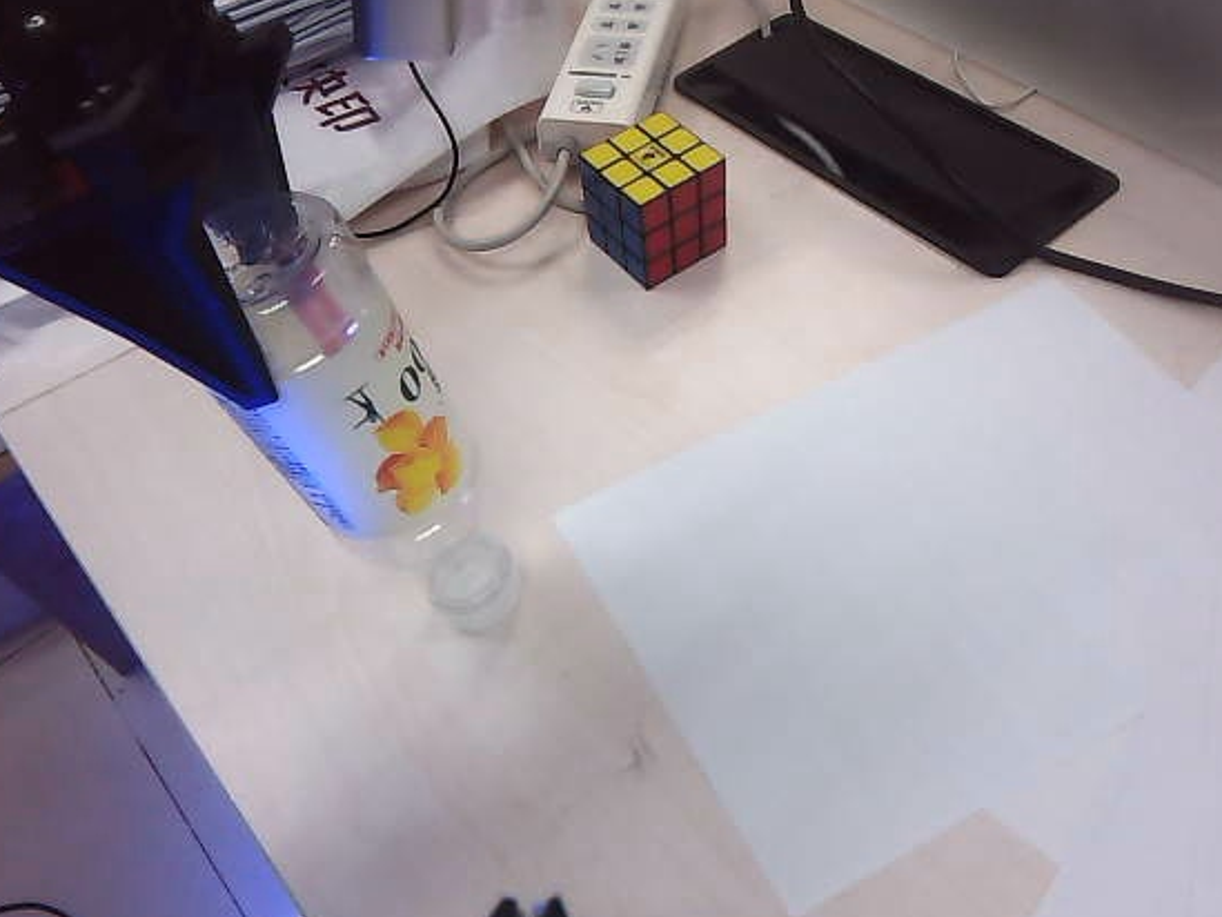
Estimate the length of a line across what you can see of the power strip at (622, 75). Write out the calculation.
Actual size ≈ 6.2 cm
Edge pixels: (569, 52), (660, 92)
Apparent size = √((660 − 569)² + (92 − 52)²) = 99 px
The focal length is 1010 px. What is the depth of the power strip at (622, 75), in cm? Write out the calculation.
Distance from the camera = focal length × actual size / apparent size = 1010 × 6.2 / 99 = 63.3 cm
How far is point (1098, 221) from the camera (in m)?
0.569
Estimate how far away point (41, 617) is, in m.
1.354
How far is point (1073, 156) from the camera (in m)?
0.591
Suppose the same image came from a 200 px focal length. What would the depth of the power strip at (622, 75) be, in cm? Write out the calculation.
Distance from the camera = focal length × actual size / apparent size = 200 × 6.2 / 99 = 12.5 cm
